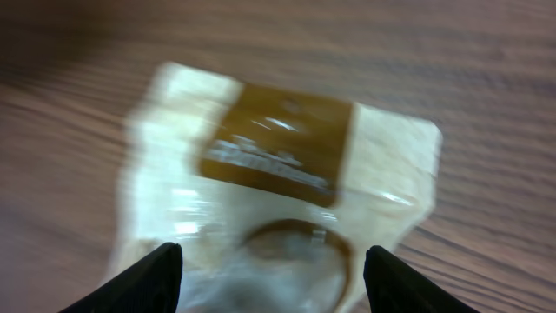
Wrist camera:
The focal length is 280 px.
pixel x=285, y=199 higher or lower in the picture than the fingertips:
higher
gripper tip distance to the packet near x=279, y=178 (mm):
67
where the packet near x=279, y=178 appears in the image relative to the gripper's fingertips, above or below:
above
